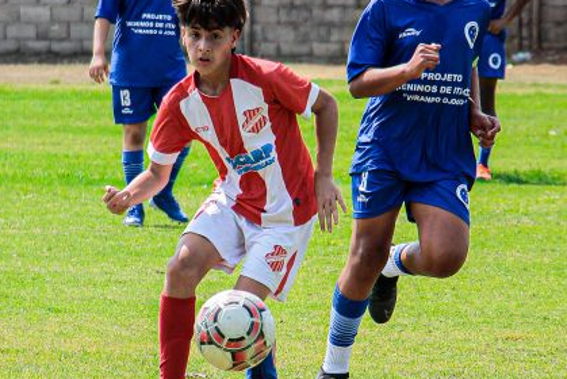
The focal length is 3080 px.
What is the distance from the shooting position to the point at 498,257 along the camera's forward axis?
19424 mm

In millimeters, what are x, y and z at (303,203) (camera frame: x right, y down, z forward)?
(81, 57, 12325)

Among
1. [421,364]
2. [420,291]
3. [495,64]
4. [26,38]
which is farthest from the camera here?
[26,38]

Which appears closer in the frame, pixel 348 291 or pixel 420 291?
pixel 348 291

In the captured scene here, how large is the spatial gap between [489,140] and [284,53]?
137 feet

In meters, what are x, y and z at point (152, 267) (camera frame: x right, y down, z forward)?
(-0.79, 0.47, 18.56)

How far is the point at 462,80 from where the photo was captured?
12723 mm

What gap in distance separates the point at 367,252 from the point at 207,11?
1381mm

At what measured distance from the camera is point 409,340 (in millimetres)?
14701

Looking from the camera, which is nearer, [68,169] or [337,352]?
[337,352]

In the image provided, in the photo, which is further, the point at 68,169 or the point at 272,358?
the point at 68,169

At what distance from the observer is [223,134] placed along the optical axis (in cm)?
1227

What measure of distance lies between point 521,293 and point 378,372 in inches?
152

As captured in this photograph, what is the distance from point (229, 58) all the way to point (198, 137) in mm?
419

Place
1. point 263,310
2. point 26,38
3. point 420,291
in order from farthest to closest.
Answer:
point 26,38, point 420,291, point 263,310

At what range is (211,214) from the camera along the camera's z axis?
480 inches

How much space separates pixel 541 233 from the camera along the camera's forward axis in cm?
2126

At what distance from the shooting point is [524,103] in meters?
40.6

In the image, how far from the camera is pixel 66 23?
54756 millimetres

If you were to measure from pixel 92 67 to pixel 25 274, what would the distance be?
3.83 m

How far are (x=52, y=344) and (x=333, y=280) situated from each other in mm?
3936

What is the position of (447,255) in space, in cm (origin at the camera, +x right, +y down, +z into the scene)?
(66, 26, 1236)

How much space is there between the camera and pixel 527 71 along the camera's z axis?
50.8m
